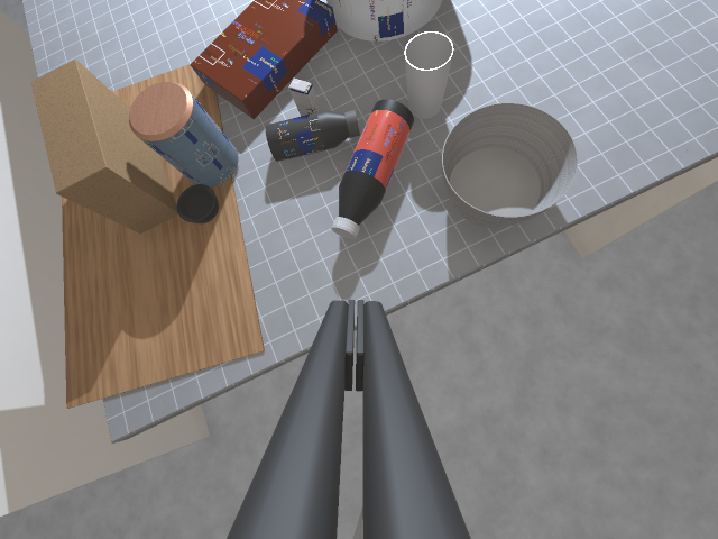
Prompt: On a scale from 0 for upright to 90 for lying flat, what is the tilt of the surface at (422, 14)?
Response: 2°.

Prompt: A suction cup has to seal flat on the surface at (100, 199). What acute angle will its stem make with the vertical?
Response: 90°.

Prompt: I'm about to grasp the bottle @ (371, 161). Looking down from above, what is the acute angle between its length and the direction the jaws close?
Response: 69°.

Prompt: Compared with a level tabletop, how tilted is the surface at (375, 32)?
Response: 88°.

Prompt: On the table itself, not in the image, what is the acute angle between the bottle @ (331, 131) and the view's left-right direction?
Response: 10°.

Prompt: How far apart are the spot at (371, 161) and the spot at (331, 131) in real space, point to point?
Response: 7 cm.

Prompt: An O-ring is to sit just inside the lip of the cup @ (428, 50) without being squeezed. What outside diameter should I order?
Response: 5 cm.

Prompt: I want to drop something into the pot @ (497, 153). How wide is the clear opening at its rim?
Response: 13 cm.

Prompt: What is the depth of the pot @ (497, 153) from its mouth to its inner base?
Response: 6 cm.

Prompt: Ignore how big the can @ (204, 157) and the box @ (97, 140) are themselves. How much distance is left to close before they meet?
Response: 3 cm.

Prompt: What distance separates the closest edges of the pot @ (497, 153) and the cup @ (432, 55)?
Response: 5 cm.

